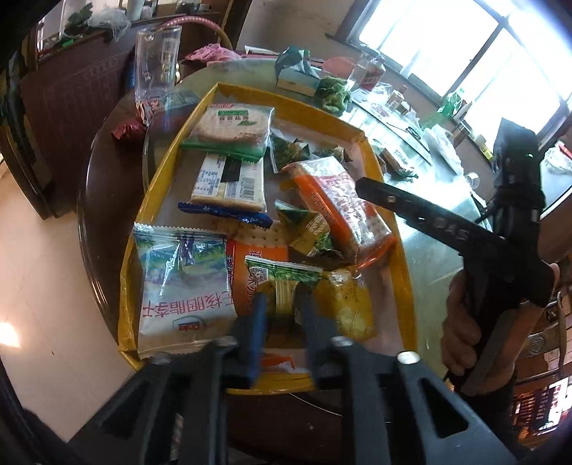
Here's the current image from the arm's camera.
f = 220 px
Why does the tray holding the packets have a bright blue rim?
The tray's rim is actually yellow, not blue.
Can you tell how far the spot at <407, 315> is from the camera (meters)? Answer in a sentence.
From the viewpoint of this photo, the spot at <407, 315> is 0.173 m away.
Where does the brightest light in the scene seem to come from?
It comes from the bright windows at the upper right.
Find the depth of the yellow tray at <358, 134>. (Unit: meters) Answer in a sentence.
The depth at the yellow tray at <358, 134> is 0.294 m.
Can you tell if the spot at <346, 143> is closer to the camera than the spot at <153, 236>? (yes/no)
No
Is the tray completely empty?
No, it holds a number of wrapped packets.
